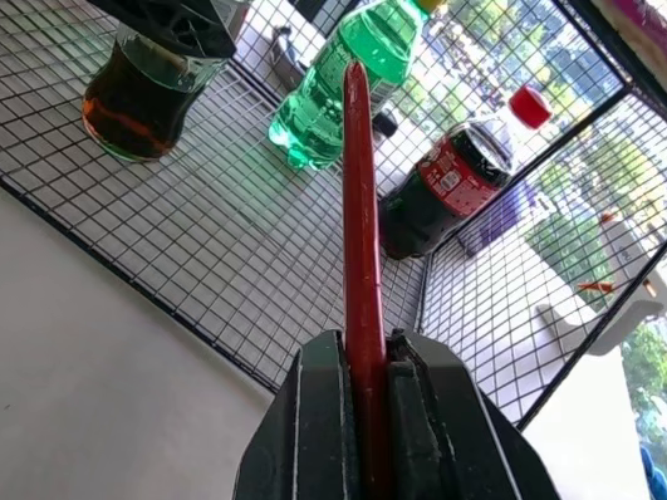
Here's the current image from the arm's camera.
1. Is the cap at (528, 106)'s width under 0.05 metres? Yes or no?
Yes.
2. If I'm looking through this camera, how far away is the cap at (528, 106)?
Somewhere near 333 millimetres.
